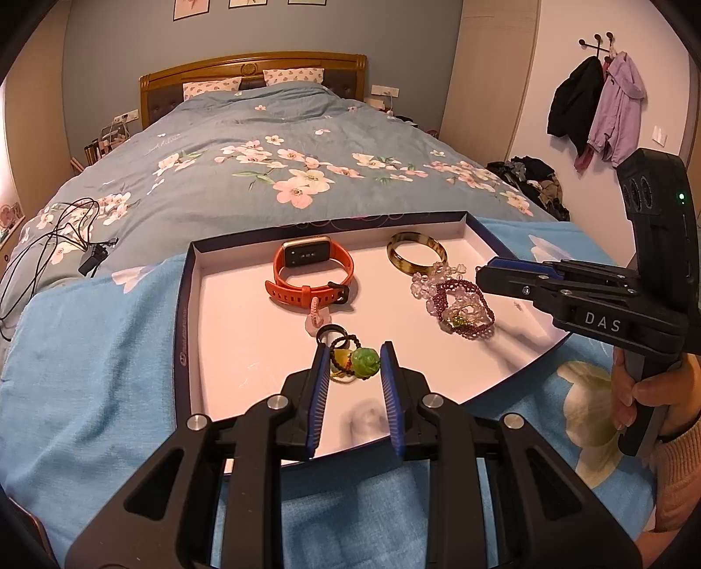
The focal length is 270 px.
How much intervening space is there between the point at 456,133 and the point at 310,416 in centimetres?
260.9

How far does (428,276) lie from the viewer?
23.6 cm

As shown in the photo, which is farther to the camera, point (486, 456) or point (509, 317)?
point (509, 317)

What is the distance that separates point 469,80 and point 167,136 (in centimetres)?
227.3

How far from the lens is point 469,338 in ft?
0.648

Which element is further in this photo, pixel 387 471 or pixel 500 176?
pixel 500 176

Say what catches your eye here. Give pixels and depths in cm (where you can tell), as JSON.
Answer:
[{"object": "light blue blanket", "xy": [87, 372]}, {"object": "charger", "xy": [92, 258]}, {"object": "shallow white tray", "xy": [188, 307], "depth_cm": 16.8}, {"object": "flowered quilt", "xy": [263, 175], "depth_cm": 46.3}, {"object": "green rose bead", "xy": [365, 363], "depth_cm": 13.0}, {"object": "orange watch", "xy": [313, 272], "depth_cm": 23.2}]

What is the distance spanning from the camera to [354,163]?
72.9 centimetres

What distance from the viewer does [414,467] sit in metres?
0.126

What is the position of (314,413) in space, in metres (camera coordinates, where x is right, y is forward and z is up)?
(-0.013, 0.080, -0.043)

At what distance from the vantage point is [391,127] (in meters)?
1.102

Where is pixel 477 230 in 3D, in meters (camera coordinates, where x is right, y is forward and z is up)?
(0.142, 0.282, 0.060)

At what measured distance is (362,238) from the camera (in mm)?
261

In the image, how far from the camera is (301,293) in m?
0.191

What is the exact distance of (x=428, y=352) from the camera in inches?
7.31

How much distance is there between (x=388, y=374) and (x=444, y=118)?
2.752m

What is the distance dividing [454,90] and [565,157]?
4.245 ft

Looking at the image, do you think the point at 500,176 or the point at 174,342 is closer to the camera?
the point at 174,342
